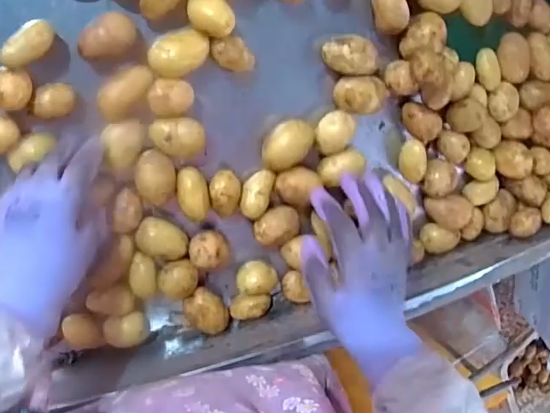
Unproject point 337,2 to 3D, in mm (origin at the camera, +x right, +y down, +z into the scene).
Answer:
(69, -203, 499)

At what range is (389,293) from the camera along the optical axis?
1.536ft

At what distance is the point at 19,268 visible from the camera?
365mm

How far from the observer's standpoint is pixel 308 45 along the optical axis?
513mm

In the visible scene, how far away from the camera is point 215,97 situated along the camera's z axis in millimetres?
493

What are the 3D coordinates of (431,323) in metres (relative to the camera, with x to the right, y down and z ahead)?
(0.389, 0.276, 1.217)

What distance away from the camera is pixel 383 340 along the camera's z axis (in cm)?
45.7

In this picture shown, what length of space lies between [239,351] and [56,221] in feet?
0.834

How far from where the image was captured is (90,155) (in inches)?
17.15

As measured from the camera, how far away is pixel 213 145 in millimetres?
519

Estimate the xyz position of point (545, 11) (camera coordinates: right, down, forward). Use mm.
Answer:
(340, -230, 547)

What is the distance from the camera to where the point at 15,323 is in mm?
336

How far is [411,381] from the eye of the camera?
1.437 ft
